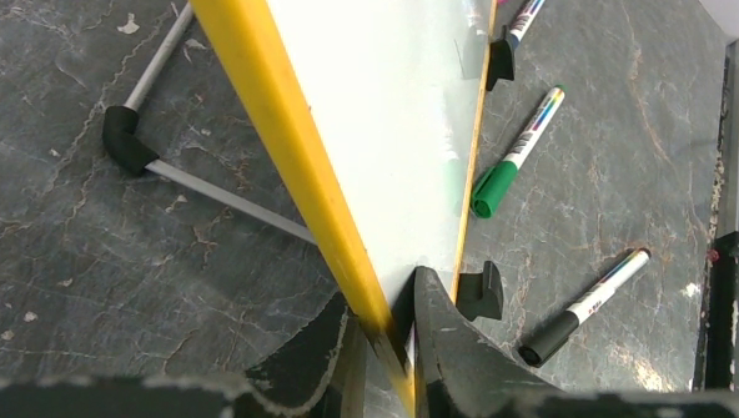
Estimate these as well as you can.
| the green marker @ <516, 147> distance from the black marker @ <583, 307> (mm) | 96 |
| sensor-to-point at <738, 245> distance (mm) | 421 |
| the whiteboard @ <383, 75> distance from the thin grey stand leg @ <186, 180> (mm) | 125 |
| camera depth of the green marker @ <516, 147> (mm) | 307 |
